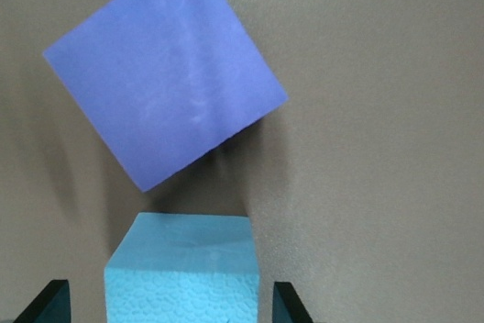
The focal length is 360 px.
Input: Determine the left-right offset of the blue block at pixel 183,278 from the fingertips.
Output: 0.7 cm to the right
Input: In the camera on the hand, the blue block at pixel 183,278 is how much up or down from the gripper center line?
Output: 2.4 cm up
